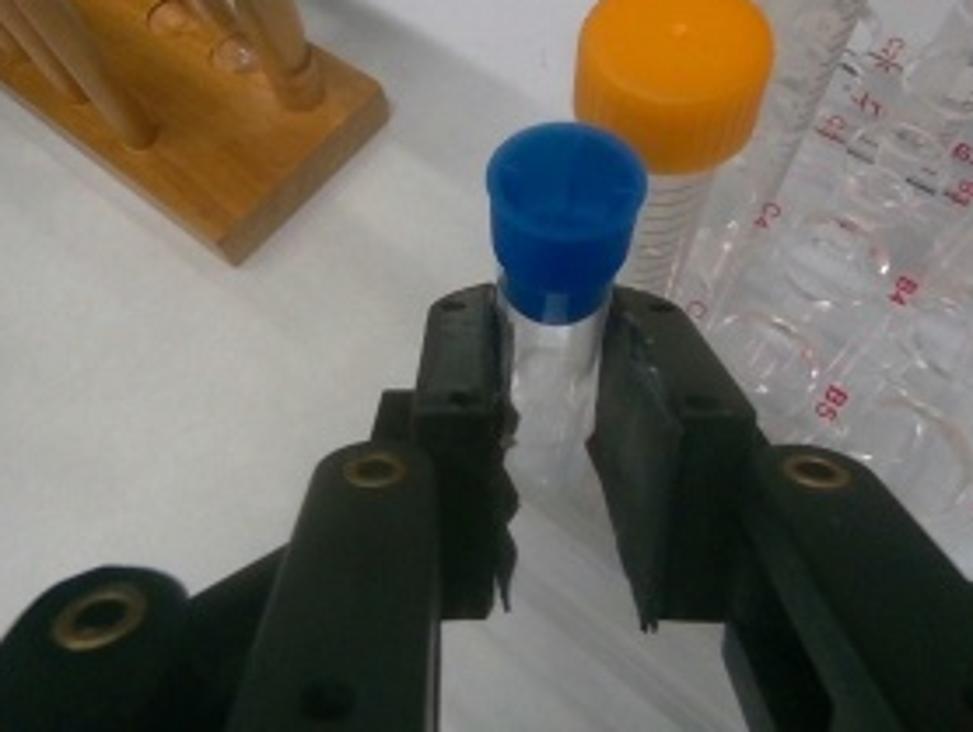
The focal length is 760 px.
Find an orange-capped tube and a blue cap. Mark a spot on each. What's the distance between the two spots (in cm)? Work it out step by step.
Orange-capped tube: at (673, 36), depth ≈ 8.1 cm
Blue cap: at (565, 176), depth ≈ 6.6 cm
Gap in the image plane ≈ 2.2 cm
Depth gap = 8.1 - 6.6 = 1.5 cm
Distance = √(gap in the image plane² + depth gap²) = √(2.2² + 1.5²) = 2.7 cm
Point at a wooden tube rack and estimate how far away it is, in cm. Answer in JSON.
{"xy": [225, 134], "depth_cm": 21.8}
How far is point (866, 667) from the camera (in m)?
0.049
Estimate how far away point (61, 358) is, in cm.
20.5
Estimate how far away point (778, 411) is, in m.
0.115
